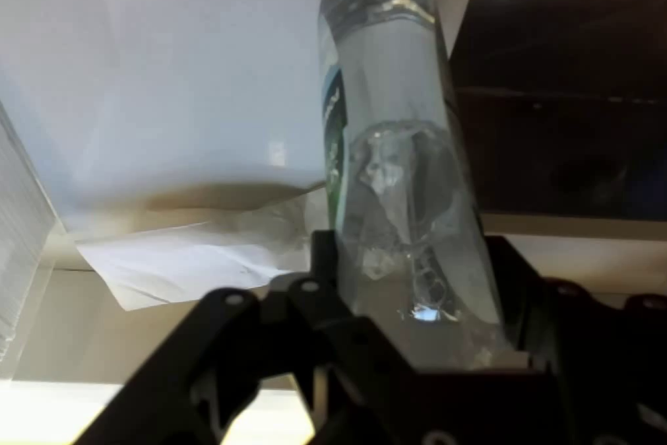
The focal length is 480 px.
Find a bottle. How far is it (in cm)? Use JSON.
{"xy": [416, 280], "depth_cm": 14.2}
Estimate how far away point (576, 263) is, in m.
0.423
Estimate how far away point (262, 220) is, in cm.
33.7
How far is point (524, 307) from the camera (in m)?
0.133
